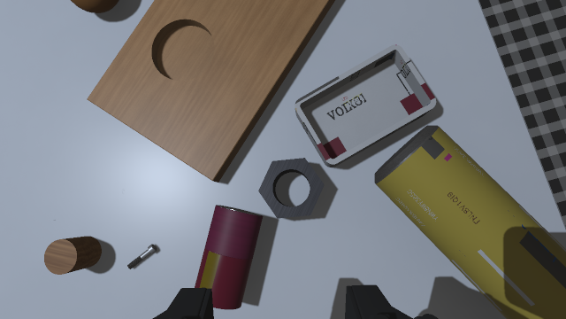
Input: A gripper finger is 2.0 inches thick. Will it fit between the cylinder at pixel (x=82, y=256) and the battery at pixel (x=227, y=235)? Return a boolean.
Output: true
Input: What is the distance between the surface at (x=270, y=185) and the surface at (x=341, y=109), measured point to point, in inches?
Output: 3.0 inches
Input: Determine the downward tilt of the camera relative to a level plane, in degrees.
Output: 81°
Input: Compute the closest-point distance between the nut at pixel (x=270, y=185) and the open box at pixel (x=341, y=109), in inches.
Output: 0.4 inches
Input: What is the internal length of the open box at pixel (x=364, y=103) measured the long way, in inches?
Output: 3.0 inches
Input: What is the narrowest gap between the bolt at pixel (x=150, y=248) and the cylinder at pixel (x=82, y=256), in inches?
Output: 0.9 inches
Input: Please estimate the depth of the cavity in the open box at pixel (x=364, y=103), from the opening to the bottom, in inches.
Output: 0.7 inches
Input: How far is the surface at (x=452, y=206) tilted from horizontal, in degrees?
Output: 19°
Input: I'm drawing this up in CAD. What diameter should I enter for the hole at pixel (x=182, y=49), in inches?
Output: 1.9 inches
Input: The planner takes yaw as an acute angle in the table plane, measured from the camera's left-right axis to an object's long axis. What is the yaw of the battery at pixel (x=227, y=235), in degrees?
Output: 76°
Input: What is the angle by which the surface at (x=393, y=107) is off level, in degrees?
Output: 0°
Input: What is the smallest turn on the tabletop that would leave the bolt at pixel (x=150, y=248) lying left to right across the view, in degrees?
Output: 38°
